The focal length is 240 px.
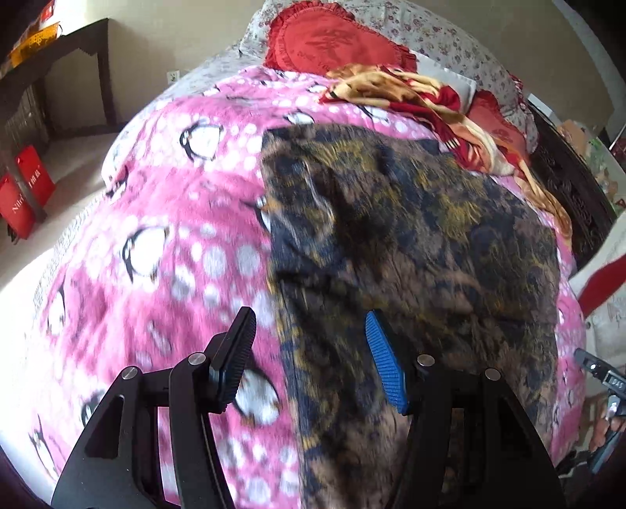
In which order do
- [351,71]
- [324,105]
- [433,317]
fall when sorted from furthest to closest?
[351,71] → [324,105] → [433,317]

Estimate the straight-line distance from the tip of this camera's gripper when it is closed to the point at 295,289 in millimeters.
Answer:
34

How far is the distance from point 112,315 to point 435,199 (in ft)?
1.028

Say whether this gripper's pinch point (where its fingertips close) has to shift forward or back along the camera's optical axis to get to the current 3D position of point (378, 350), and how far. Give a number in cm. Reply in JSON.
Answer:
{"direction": "back", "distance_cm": 4.0}

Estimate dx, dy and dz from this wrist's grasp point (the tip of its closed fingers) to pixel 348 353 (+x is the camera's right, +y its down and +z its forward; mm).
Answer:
(27, 32, 25)

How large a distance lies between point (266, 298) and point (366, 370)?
0.089 m

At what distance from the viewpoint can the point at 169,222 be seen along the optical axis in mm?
167

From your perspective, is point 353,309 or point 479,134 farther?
point 479,134

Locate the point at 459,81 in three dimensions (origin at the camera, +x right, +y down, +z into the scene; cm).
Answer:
(52.5, -61.0, 54.7)

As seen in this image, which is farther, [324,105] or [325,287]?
[324,105]

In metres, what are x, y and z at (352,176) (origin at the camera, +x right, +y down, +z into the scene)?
(0.037, -0.069, 0.198)

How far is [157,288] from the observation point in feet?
0.468

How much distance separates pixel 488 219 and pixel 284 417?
307 mm

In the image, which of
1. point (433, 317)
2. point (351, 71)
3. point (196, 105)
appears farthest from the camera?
point (351, 71)

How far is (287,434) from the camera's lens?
0.429ft

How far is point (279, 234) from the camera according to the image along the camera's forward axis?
173 mm

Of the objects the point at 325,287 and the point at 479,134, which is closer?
the point at 325,287

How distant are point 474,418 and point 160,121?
1.160 feet

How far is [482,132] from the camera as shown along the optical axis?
303mm

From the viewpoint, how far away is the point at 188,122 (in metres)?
0.216

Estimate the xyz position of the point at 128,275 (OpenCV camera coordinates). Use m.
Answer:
(-0.138, 0.014, 0.145)

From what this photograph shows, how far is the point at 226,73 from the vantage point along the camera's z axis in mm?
448

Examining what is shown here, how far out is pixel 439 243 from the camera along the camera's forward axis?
0.716 feet

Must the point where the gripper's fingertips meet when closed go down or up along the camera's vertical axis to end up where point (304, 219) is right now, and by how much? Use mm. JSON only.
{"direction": "up", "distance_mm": 62}

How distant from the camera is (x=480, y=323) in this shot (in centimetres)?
20.4

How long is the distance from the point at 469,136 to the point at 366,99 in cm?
19.9

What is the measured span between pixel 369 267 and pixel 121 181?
28.0 cm
